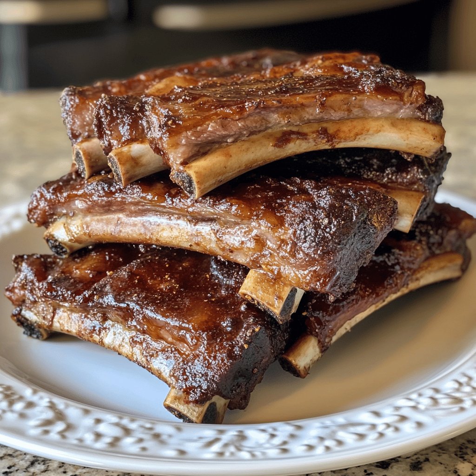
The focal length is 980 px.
**Question:** Please tell me the depth of the glazed rib meat at (234, 219) as seen from the camera. Report lengths in centimetres. A rough figure will do. Spell it out.
**Answer:** thirty-eight centimetres

**Question:** Between the glazed rib meat at (234, 219) and the exposed rib bone end at (307, 142), how far is it (centimetres)? A rough figure will do. Spell it out.
**Answer:** four centimetres

**Question:** Estimate depth: the exposed rib bone end at (307, 142). Report lengths in centimetres. A rough figure will do. Spell it out.
**Answer:** thirty-eight centimetres

**Question:** I need to know: is the spot at (405, 379) over 20 centimetres from the camera?
**Answer:** yes

**Question:** Guess how far the spot at (172, 310) is from the lens. Report lengths in centimetres. A rough figure will do. Spell it out.
**Answer:** thirty-eight centimetres

**Question:** Please report the distance between the lens and the spot at (63, 201). Report lengths in centimetres. A rough figure will do. Spell it out.
**Answer:** forty-two centimetres

**Question:** Tell me the distance between the camera and the spot at (144, 360). Report lengths in centimetres. A rough figure will do. Spell it out.
**Answer:** thirty-nine centimetres

